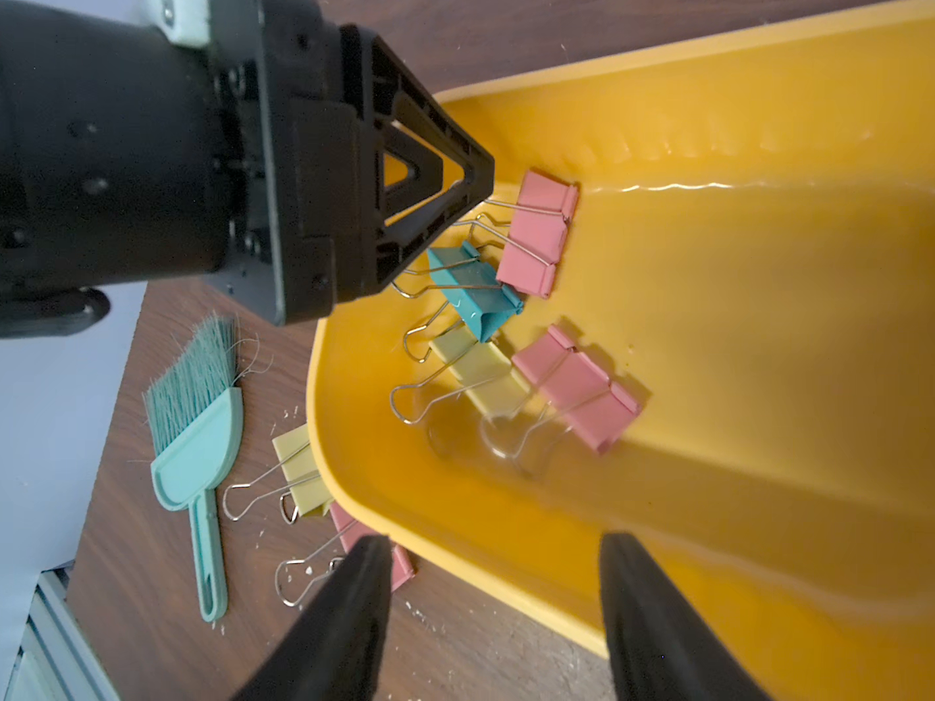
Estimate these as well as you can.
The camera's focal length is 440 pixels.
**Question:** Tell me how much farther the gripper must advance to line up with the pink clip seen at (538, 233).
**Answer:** 5.7 inches.

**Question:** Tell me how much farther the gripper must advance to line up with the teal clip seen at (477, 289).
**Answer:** 5.5 inches.

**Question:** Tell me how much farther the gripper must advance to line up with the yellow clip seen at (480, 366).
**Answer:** 4.6 inches.

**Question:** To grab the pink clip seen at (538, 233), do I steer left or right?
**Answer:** Right.

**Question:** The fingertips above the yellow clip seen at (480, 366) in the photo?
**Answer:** No.

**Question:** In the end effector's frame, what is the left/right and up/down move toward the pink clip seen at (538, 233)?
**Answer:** Right 1.2 inches, up 0.9 inches.

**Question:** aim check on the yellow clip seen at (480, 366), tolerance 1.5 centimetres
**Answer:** No.

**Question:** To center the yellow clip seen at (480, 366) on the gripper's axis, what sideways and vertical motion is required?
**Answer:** Right 0.1 inches, down 1.2 inches.

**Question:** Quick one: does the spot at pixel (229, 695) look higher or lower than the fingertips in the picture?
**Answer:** Lower.

